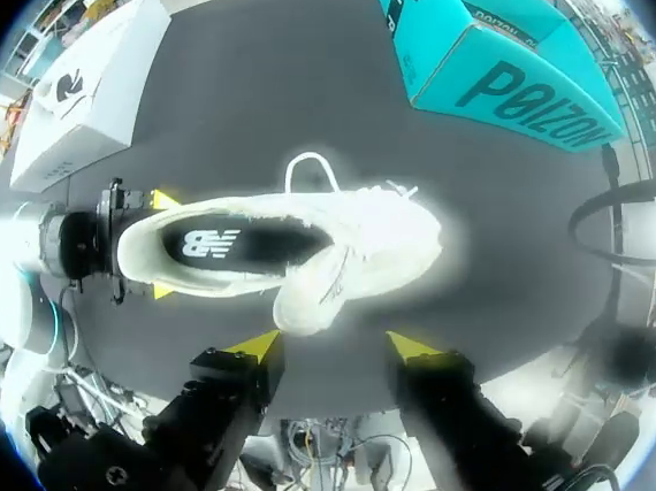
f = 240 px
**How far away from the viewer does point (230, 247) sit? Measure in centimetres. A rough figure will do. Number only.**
22

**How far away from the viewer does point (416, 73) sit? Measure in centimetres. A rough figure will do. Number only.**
21

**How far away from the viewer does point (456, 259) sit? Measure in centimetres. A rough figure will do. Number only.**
27

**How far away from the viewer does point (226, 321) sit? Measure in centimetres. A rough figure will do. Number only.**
26

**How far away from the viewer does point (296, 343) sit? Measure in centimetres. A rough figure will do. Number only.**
26

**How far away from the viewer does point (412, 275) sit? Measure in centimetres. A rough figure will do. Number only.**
22

